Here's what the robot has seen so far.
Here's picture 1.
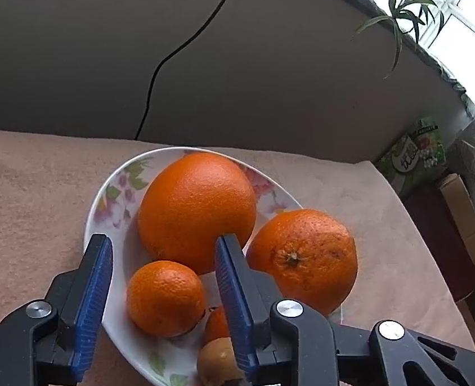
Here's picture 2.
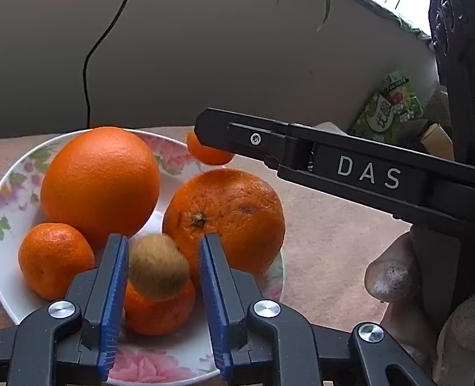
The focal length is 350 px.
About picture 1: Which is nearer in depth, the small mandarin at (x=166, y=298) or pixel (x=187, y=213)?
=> the small mandarin at (x=166, y=298)
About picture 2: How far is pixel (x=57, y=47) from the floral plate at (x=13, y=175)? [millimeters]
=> 217 millimeters
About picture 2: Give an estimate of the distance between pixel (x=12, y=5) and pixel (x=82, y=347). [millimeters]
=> 339 millimeters
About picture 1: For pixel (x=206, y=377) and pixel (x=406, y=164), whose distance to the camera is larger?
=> pixel (x=406, y=164)
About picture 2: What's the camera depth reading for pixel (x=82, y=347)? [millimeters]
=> 67 millimeters
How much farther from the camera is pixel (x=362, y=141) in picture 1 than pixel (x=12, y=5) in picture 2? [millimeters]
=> 503 millimeters
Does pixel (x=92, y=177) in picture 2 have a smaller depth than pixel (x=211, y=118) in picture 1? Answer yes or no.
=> yes
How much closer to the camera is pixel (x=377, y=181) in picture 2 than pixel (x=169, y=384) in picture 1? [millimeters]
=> 38 millimeters
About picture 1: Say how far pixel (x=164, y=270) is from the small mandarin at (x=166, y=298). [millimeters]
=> 13 millimeters
